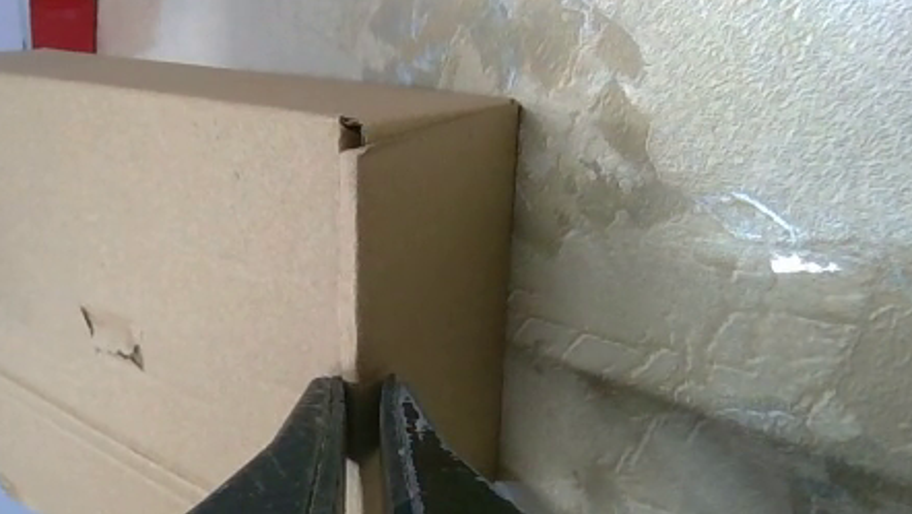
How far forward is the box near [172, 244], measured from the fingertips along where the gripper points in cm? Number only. 3.3
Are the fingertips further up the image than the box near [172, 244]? no
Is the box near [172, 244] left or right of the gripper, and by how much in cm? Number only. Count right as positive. -4.0
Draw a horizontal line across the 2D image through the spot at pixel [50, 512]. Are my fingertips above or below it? above
